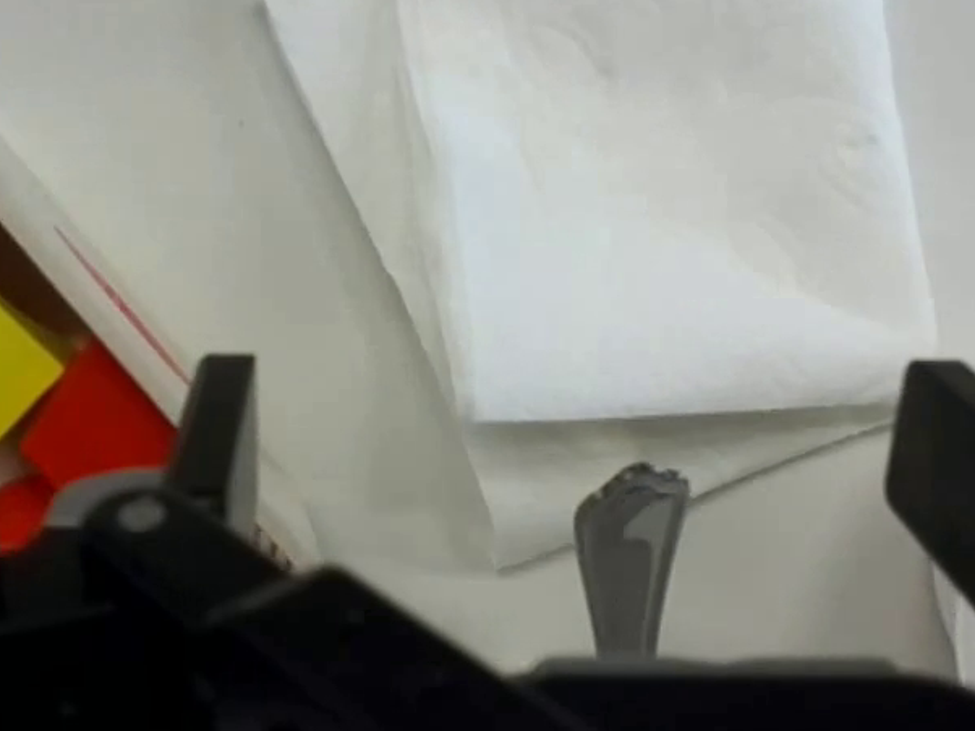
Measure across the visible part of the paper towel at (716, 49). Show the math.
True size ≈ 12.7 cm
Endpoints: (408, 76), (884, 35)
Size in pixels = √((884 − 408)² + (76 − 35)²) = 478 px
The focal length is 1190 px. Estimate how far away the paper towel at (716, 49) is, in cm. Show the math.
Distance from the camera = focal length × true size / size in pixels = 1190 × 12.7 / 478 = 31.6 cm
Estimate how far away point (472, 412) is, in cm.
26.8
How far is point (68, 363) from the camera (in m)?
0.282
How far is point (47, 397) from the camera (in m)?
0.277
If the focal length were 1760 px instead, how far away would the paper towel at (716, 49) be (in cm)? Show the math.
Distance from the camera = focal length × true size / size in pixels = 1760 × 12.7 / 478 = 46.8 cm
